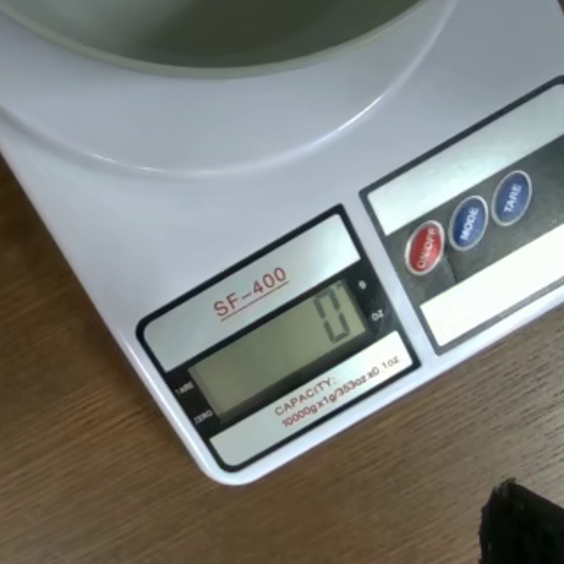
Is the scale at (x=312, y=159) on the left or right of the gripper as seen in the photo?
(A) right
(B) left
(A)

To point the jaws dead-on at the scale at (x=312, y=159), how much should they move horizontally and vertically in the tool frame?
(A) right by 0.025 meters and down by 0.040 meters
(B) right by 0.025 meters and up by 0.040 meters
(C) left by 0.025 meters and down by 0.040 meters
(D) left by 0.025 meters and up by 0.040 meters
(B)

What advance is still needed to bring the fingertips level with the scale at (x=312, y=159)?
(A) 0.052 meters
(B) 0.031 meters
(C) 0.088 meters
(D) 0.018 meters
(C)

